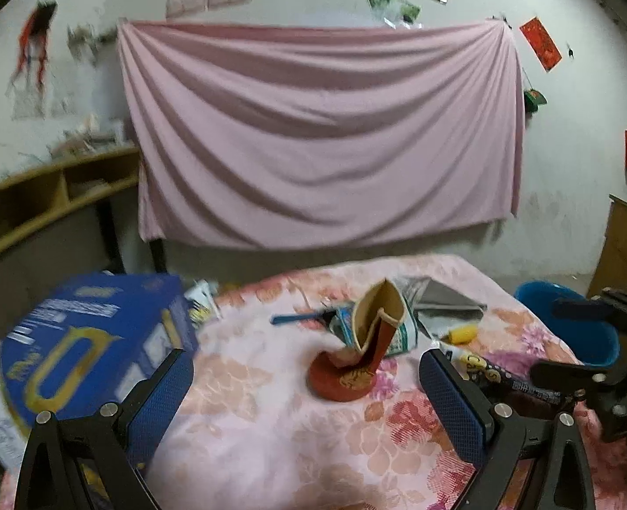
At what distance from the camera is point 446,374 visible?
8.2 cm

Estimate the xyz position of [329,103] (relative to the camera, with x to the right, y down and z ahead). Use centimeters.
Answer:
(6.7, -59.0, 93.5)

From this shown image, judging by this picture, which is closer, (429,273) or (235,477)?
(235,477)

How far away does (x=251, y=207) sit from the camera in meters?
1.027

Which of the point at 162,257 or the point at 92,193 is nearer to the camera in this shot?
the point at 92,193

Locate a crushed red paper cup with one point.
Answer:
(353, 361)

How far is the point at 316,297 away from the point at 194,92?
1.001 metres

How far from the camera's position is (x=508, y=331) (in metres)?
0.233

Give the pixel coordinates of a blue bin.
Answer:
[575, 326]

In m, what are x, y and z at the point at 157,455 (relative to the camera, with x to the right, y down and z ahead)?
(-0.097, 0.123, 0.112)

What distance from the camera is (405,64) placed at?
86.9 cm

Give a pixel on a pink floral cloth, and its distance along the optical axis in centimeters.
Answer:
[258,440], 13.6 centimeters

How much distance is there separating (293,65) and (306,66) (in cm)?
4.7

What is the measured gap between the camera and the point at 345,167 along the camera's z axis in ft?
3.399

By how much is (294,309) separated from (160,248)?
1.106 m

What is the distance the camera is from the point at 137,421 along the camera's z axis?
0.182 feet

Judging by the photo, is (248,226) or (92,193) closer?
(92,193)

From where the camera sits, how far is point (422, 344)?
0.229 m

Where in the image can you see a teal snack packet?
(399, 334)

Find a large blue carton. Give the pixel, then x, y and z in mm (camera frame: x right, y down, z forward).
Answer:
[82,352], at (-128, 51, 101)

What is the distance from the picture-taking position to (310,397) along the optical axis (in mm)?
170

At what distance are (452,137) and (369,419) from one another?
119.8 centimetres

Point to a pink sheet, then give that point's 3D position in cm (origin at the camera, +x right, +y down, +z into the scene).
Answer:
(320,132), at (3.0, -48.0, 98.2)
